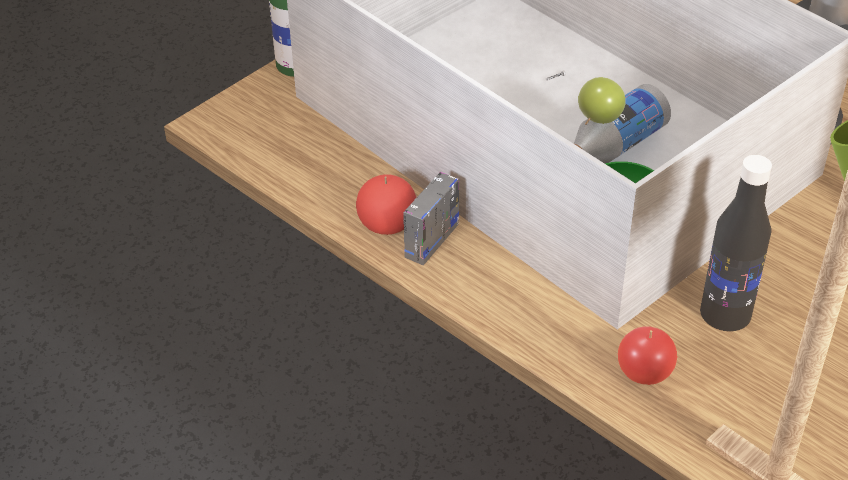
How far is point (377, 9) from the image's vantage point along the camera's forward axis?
191.4 cm

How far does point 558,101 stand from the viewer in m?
1.88

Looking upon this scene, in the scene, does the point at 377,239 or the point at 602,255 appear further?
the point at 377,239

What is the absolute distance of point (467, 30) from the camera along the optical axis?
200.5 centimetres

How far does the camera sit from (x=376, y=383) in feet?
7.75

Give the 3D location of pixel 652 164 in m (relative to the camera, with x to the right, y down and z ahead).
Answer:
(0.301, -0.099, 1.784)

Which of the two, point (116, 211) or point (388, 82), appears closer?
point (388, 82)

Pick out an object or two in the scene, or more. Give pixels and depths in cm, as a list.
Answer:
- box (431,218): 162.5 cm

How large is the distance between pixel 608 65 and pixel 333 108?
40.7cm

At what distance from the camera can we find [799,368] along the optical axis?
1.29 m

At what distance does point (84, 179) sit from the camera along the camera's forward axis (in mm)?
2756

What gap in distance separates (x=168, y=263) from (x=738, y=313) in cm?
133.1

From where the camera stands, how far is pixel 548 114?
1861 millimetres

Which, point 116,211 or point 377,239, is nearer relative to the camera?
point 377,239

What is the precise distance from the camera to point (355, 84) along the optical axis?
1.76 meters

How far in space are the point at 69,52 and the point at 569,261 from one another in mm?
1830

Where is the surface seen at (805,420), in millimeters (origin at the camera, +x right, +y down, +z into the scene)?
(377, 178, 1338)

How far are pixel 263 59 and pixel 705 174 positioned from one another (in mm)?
1695
